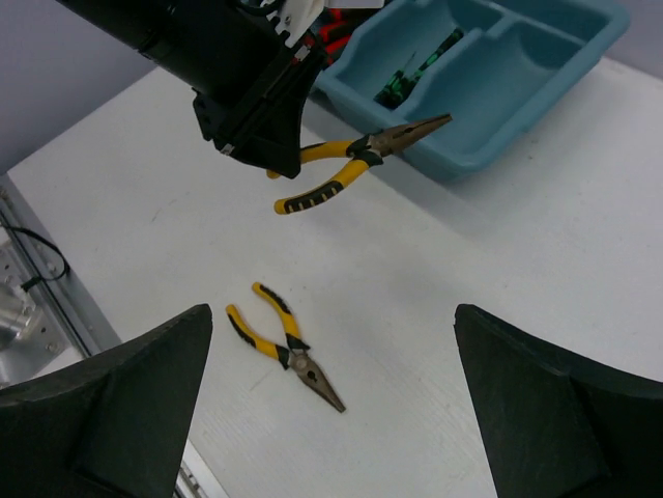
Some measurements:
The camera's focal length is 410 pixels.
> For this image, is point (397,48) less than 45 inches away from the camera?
Yes
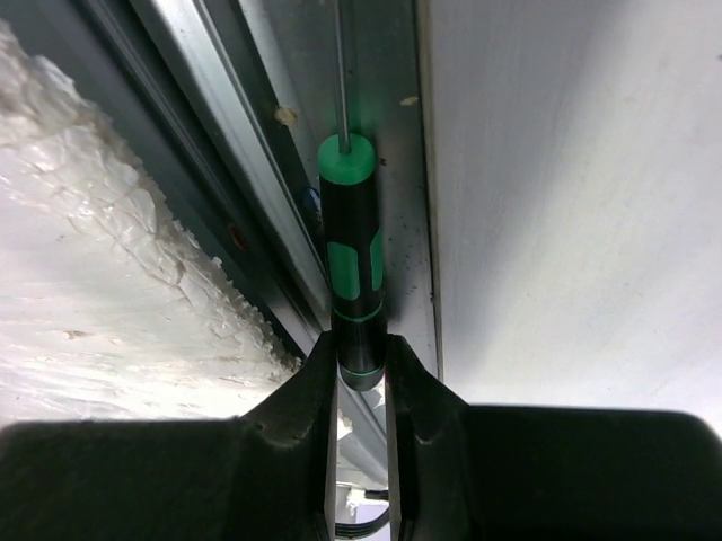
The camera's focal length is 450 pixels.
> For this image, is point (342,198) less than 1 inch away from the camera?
No
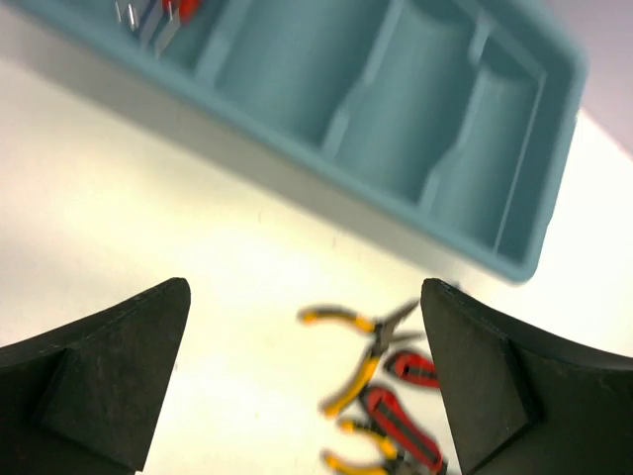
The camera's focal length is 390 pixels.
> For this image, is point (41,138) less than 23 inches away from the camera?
Yes
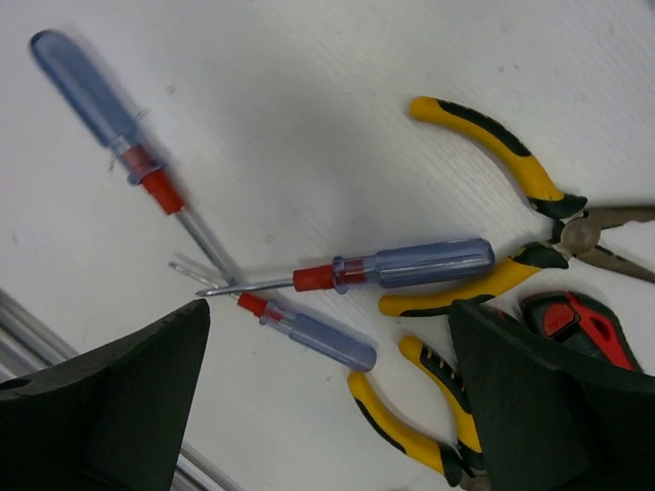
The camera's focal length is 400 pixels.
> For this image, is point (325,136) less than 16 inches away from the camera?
Yes
